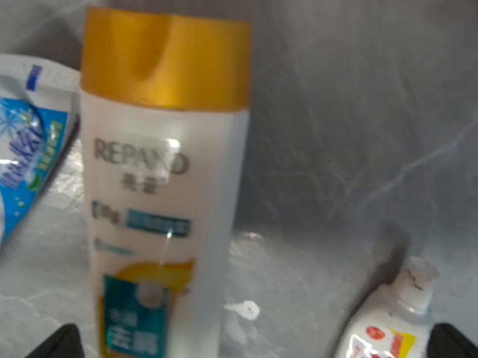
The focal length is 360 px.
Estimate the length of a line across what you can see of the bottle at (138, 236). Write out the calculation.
Real span ≈ 3.4 cm
Opposite edges: (88, 234), (229, 240)
Span in pixels = √((229 − 88)² + (240 − 234)²) = 141 px
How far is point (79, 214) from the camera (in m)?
0.109
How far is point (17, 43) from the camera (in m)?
0.094
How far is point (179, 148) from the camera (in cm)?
7.7
